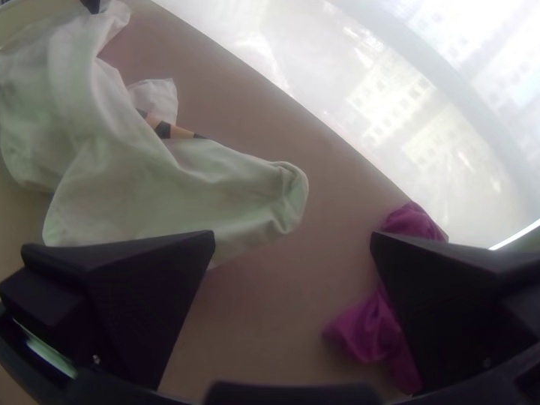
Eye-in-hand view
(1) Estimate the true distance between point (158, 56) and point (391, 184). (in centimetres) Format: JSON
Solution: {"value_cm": 45.8}
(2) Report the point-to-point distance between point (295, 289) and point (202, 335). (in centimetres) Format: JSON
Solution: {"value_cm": 11.2}
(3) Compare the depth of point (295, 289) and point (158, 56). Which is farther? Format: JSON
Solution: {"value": "point (158, 56)"}
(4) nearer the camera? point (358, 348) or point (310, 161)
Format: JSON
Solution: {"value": "point (358, 348)"}
